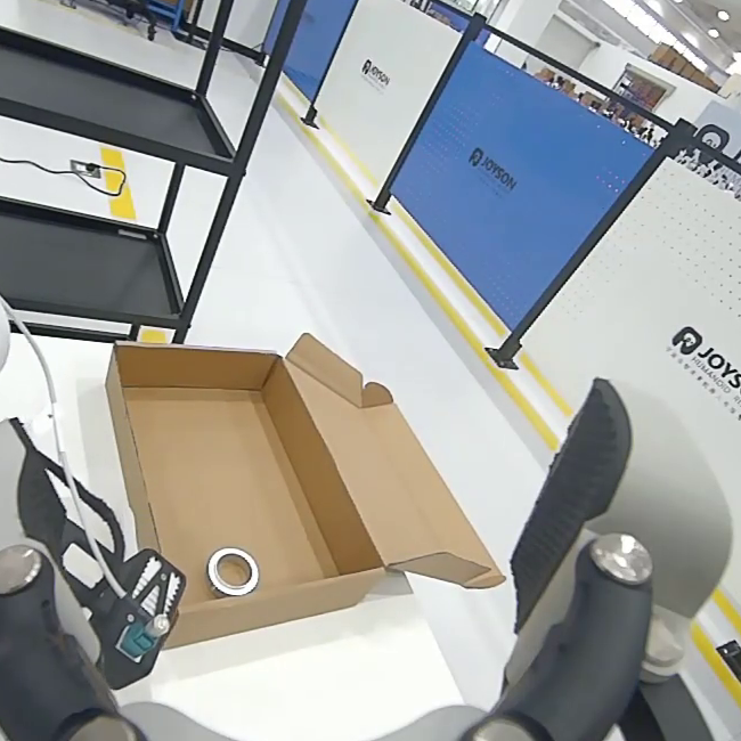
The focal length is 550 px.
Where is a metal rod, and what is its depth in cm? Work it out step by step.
Location: (474, 24)
Opposite edges: (377, 210), (479, 13)
Size in the image = √((479 − 377)² + (210 − 13)²) = 222 px
Actual size ≈ 100.6 cm
Distance = focal length × actual size / size in the image = 550 × 100.6 / 222 = 249.2 cm
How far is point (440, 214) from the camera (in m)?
2.541
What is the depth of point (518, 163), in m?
2.250
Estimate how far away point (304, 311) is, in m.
1.831
